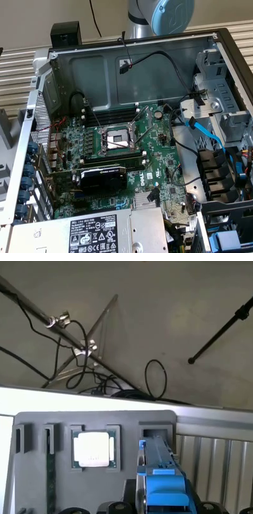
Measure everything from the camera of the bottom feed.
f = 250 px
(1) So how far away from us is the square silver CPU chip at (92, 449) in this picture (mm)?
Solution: approx. 304 mm
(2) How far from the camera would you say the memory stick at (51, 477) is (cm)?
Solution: approx. 31.3 cm
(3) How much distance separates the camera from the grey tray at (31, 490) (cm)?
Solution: approx. 31.9 cm
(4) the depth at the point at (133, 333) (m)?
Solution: approx. 1.174 m
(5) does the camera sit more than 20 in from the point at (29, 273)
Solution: yes
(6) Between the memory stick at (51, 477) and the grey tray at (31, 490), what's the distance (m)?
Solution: approx. 0.034 m
